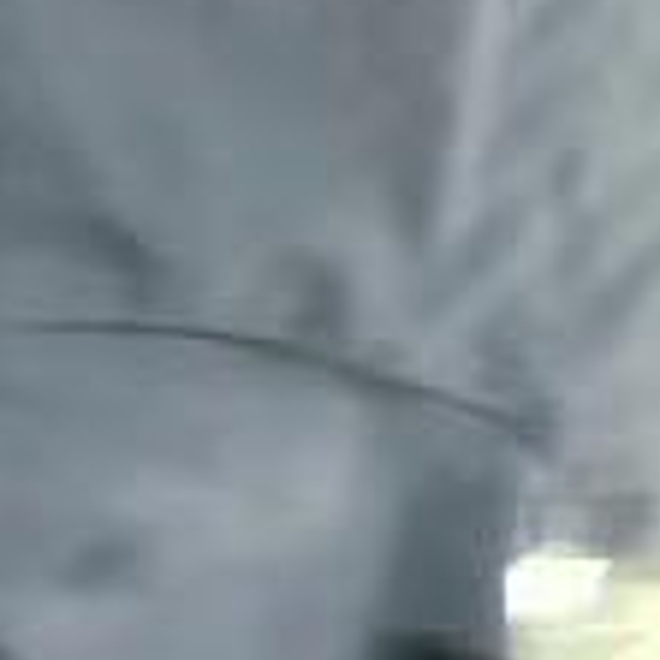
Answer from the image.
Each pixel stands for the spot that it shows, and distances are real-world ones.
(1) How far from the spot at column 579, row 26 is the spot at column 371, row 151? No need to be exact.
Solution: Around 4 centimeters.
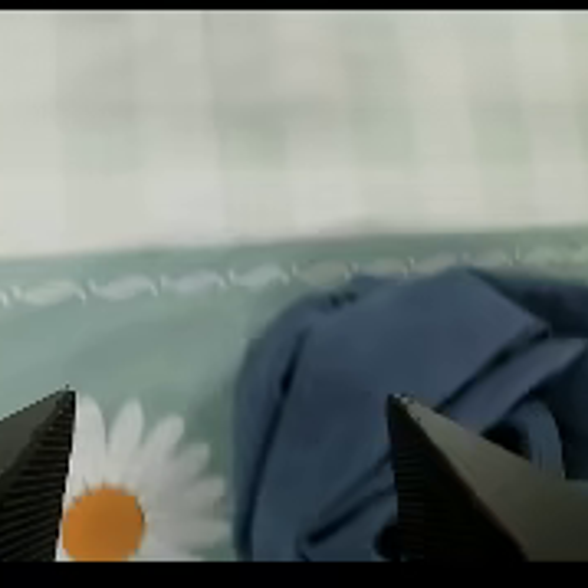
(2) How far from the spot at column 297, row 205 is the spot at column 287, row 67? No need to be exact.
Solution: Around 8 centimeters.
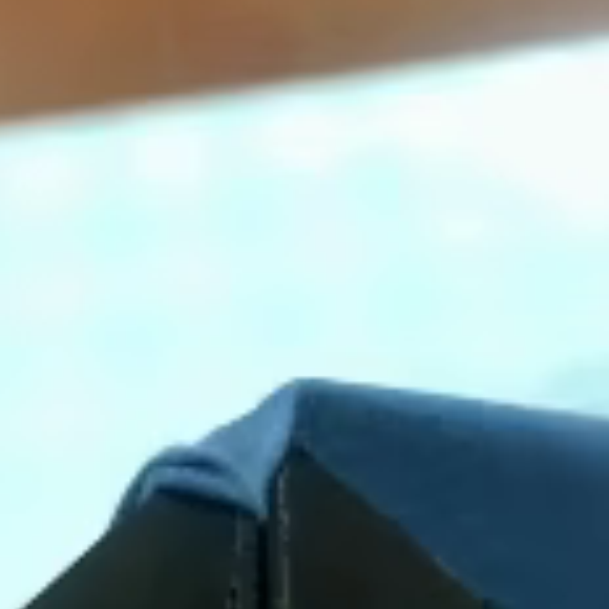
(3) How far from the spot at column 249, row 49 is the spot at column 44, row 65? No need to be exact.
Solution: Around 12 centimeters.
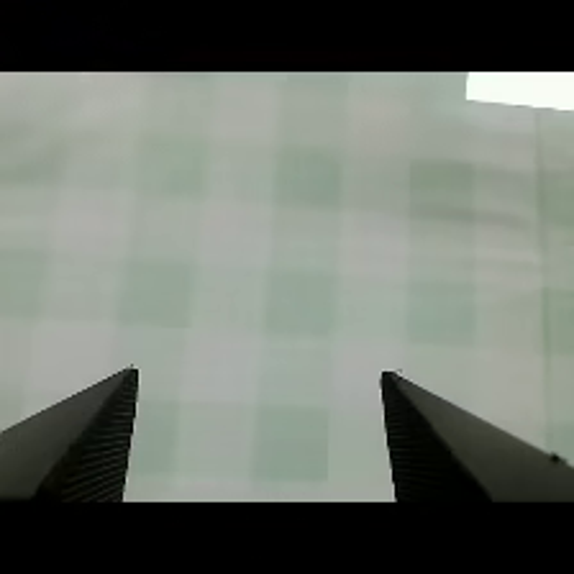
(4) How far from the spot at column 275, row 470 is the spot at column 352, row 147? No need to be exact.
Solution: Around 19 centimeters.
